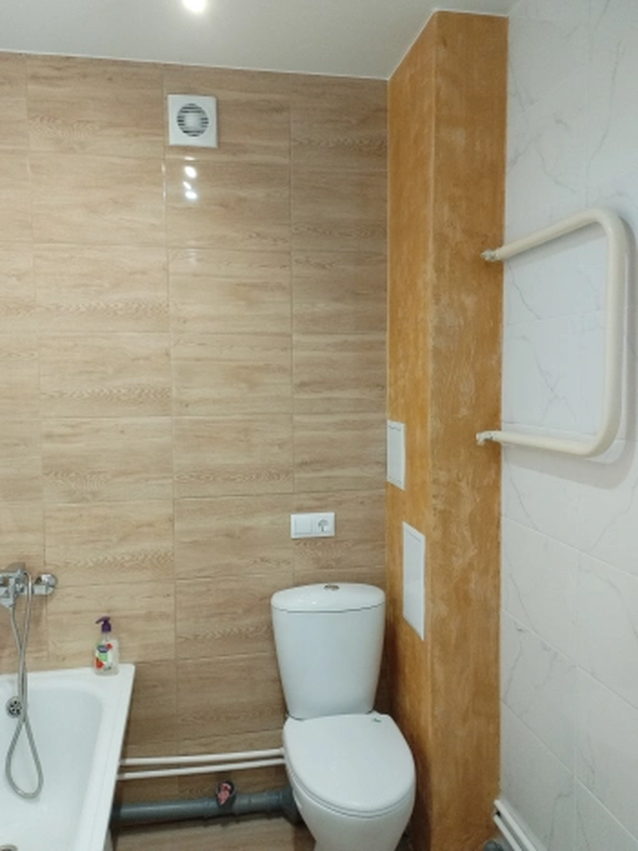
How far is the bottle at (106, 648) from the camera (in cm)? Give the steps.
Edge pixels: (106, 616), (106, 674)
Physical size ≈ 18.6 cm
Size in the image = 674 − 616 = 58 px
Focal length ≈ 640 px
Distance from the camera = focal length × physical size / size in the image = 640 × 18.6 / 58 = 205.2 cm
